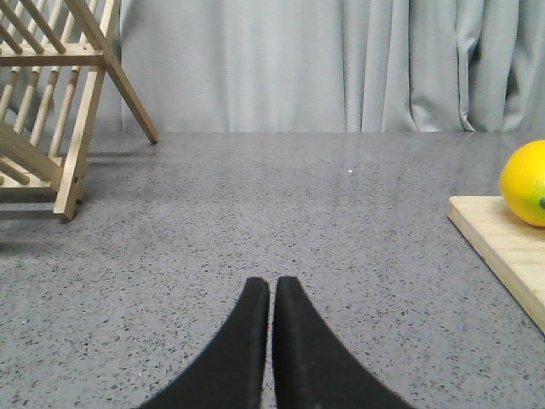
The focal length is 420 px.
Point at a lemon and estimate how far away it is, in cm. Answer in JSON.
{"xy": [523, 175], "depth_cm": 30.8}
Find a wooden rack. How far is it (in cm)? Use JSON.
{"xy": [32, 168], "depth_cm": 35.3}
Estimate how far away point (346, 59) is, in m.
0.680
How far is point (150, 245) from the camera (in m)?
0.348
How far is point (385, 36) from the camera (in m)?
0.640
